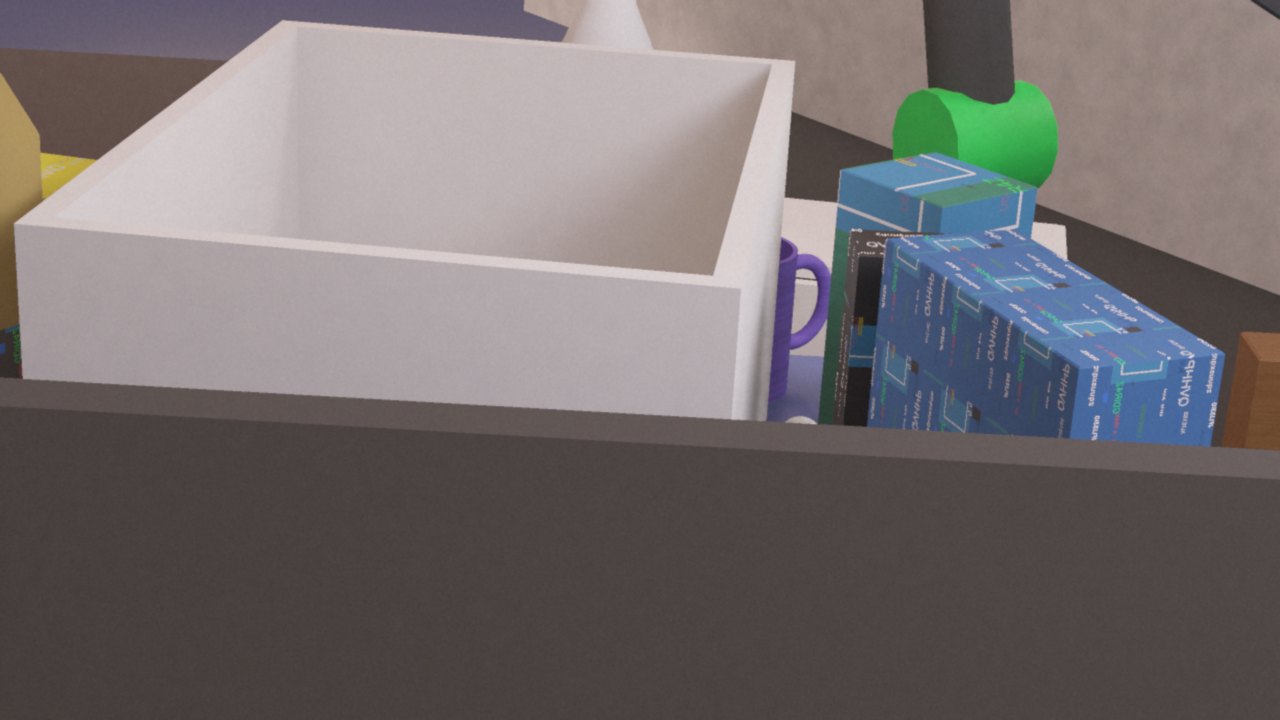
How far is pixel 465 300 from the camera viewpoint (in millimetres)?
868

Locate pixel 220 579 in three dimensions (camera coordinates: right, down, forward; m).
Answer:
(-0.117, 0.061, 0.596)

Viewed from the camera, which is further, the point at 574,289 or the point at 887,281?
the point at 887,281

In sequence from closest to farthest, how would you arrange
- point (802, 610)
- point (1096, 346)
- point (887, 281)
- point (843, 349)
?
point (802, 610) < point (1096, 346) < point (887, 281) < point (843, 349)

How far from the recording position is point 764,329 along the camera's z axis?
1136 millimetres

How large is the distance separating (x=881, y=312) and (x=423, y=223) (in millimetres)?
385

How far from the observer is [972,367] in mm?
902

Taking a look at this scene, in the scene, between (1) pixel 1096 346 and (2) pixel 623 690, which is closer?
(2) pixel 623 690

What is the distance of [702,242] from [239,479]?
694 mm

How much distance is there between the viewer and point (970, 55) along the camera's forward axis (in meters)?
1.268

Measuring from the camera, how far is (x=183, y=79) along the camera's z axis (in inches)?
215.63

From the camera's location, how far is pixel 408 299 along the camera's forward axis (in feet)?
2.856

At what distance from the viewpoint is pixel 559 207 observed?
1.258 m

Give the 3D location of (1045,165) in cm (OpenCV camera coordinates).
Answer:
(24.5, -11.7, 129.1)

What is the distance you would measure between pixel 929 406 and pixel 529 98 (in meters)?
0.392

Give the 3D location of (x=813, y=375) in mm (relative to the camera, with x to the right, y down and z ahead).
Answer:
(111, 10, 1369)

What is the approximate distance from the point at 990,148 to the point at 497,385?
1.601ft

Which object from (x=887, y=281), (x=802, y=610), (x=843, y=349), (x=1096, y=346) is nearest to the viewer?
(x=802, y=610)

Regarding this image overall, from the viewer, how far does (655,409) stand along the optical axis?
0.875 metres

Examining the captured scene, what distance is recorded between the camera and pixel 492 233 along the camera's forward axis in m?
1.269

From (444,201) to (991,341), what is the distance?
468mm

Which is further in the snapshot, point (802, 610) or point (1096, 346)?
point (1096, 346)

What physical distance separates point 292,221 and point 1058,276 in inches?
20.37
